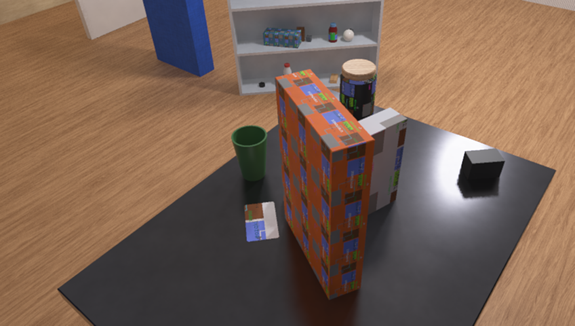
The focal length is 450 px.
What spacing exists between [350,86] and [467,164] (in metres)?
0.273

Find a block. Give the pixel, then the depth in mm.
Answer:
[482, 164], 821 mm

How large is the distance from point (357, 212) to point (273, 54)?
6.795 ft

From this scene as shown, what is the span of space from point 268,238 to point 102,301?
27.0 centimetres

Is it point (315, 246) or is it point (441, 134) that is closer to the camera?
point (315, 246)

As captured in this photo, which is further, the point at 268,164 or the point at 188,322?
the point at 268,164

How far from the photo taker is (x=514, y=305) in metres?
1.447

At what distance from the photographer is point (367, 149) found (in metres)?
0.503

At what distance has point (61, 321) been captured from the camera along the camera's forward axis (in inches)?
58.26

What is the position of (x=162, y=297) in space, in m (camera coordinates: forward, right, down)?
(0.681, -0.188, 0.202)

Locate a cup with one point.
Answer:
(251, 154)

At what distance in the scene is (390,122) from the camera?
69.3 centimetres

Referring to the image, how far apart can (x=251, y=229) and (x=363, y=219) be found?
0.257m

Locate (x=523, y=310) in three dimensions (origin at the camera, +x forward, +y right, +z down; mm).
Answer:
(1431, 745, 466)

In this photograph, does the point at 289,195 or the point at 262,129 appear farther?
the point at 262,129

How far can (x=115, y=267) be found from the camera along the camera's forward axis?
2.390 ft

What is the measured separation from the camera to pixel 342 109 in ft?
1.790

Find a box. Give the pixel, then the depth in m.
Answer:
(324,179), 0.534 m

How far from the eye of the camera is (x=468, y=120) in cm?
222.1

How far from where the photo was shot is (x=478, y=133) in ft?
7.015

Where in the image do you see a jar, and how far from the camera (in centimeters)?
(358, 87), 92.0 centimeters
